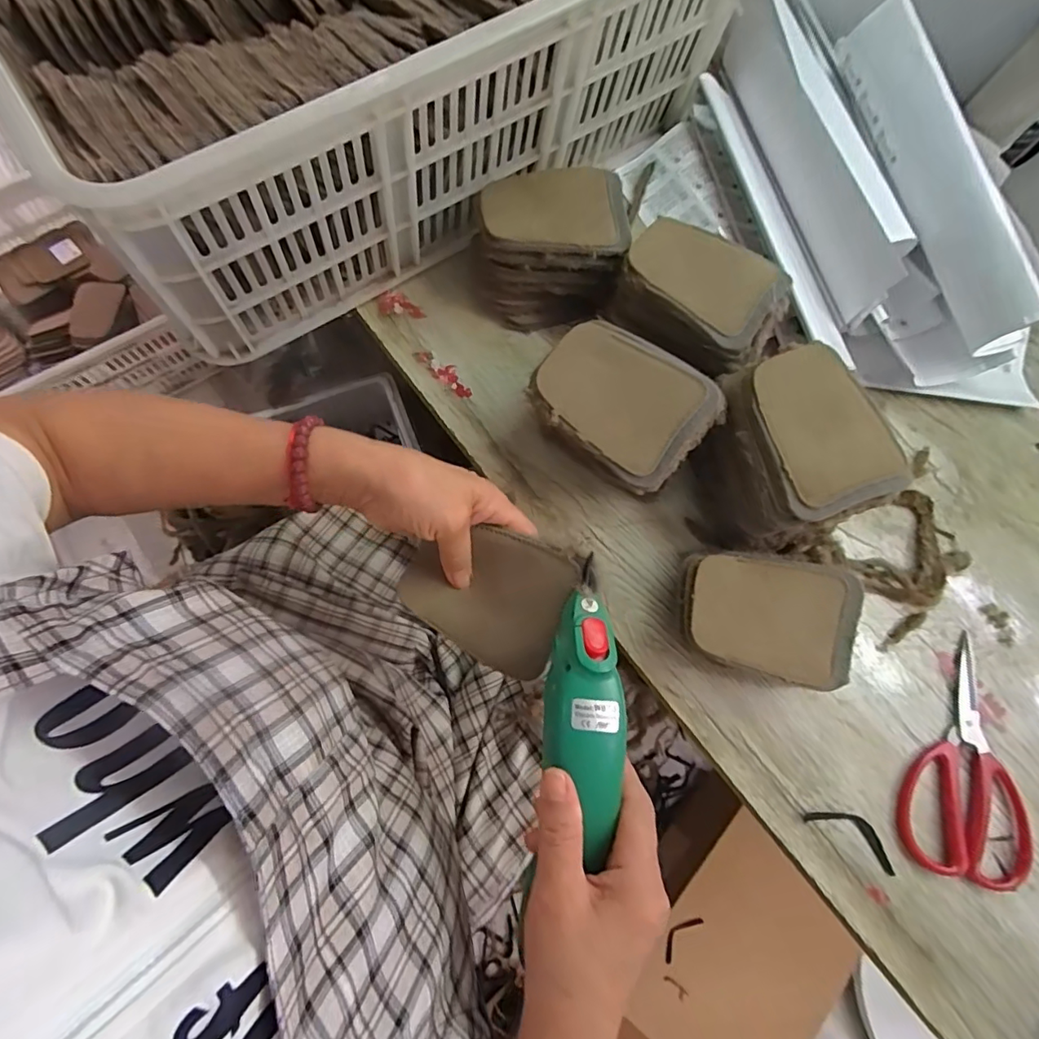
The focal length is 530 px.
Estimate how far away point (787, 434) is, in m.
0.386
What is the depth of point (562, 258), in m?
0.450
